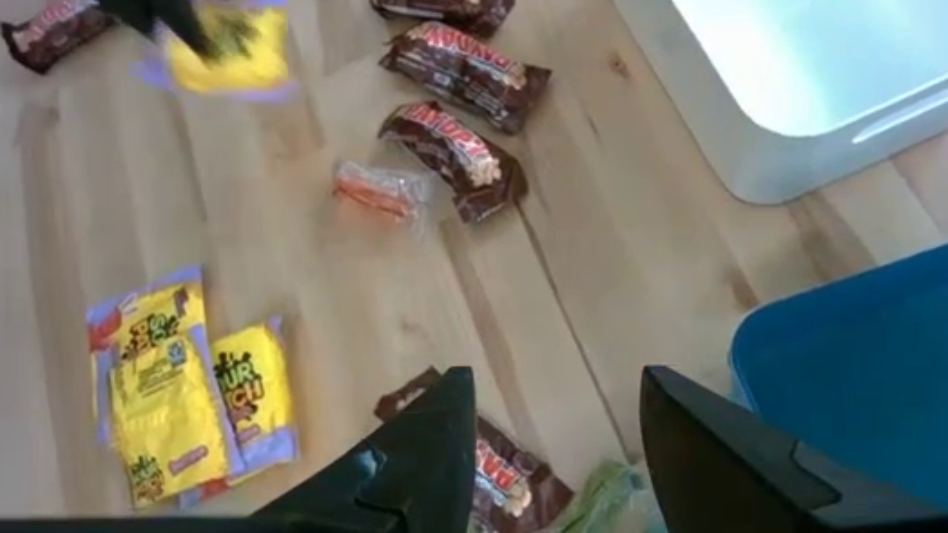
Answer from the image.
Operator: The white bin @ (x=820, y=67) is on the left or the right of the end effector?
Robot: Right, I think.
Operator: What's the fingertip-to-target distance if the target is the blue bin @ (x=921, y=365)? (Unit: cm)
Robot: Approximately 22.0 centimetres.
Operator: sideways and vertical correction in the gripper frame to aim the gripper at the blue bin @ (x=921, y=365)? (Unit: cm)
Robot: You'd move 16.5 centimetres right and 6.1 centimetres down.
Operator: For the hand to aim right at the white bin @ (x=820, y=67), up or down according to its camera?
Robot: I'd say up.
